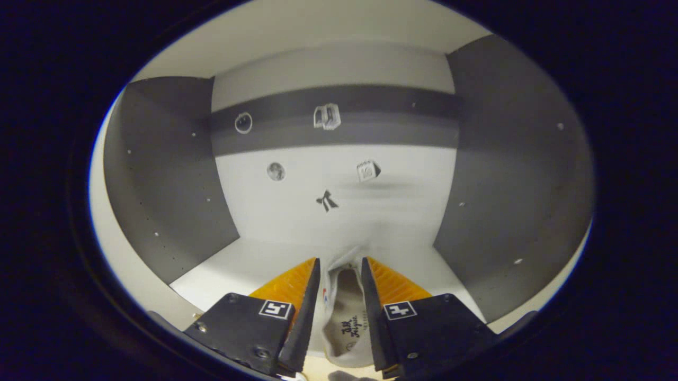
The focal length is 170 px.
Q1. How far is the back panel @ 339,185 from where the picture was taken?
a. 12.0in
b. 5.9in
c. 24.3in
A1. a

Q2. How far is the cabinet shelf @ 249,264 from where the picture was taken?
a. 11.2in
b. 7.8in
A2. a

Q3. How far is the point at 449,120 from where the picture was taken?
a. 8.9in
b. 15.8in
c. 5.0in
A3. a

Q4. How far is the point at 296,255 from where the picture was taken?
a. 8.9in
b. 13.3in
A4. b

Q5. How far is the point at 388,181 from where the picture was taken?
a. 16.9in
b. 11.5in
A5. b

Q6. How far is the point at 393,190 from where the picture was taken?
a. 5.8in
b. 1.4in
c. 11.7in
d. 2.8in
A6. c

